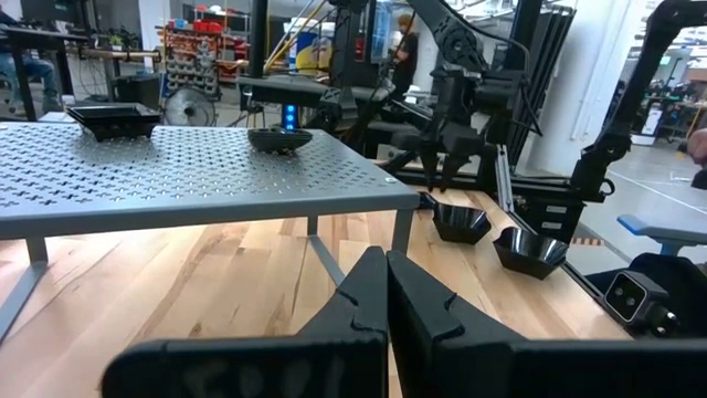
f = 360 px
Query: If you cut the picture in two and binned the half with the part of the perforated grey metal stand @ (x=190, y=177), which half, left or right, did you bin?
Result: Left.
Query: If the robot shifts sideways to the camera's left, does it go toward or away from the perforated grey metal stand @ (x=190, y=177)?
Result: Toward.
